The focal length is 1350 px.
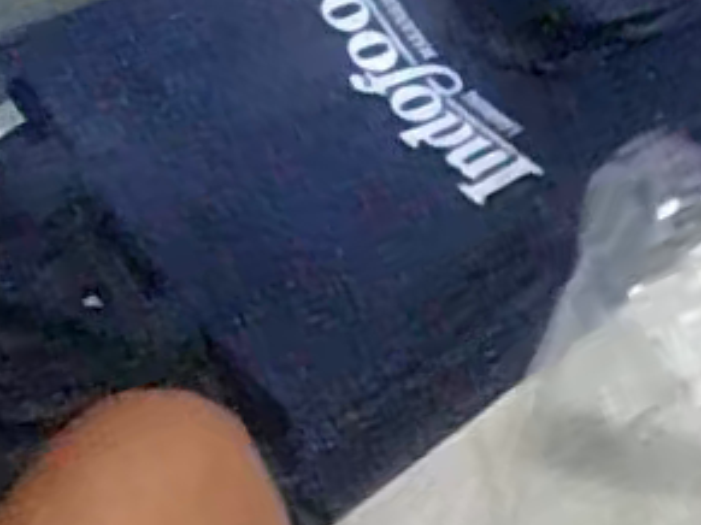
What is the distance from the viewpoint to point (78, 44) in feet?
2.637

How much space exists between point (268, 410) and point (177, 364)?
5.2 cm

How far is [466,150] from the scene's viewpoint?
0.774 m

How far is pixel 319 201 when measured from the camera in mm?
741

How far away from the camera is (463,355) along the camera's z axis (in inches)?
27.62

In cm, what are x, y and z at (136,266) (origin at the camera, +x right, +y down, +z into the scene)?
(-11.1, 0.2, 69.6)

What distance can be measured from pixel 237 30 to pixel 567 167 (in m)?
0.213

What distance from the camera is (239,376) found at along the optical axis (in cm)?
68.7

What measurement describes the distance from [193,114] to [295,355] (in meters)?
0.166

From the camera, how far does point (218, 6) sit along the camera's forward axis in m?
0.812

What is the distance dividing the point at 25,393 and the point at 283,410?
12.8 cm

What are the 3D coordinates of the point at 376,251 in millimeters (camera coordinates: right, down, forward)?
(14, -6, 729)

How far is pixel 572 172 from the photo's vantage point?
761 mm

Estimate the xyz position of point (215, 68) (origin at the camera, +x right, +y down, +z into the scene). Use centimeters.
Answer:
(-8.0, -11.5, 79.5)

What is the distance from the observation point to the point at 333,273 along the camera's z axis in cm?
71.8

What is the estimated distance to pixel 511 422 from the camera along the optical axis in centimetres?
70.0

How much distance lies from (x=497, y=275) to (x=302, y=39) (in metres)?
0.199
